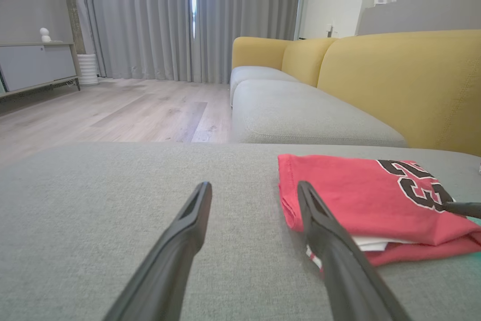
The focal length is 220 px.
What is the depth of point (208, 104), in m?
2.21
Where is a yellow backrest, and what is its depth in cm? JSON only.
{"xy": [415, 80], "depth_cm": 72.7}
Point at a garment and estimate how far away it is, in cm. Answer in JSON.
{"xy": [370, 197], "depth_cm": 23.2}
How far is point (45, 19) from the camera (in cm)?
216.8
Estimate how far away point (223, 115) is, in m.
1.92
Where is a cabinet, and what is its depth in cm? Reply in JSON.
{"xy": [15, 67], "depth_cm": 157.9}
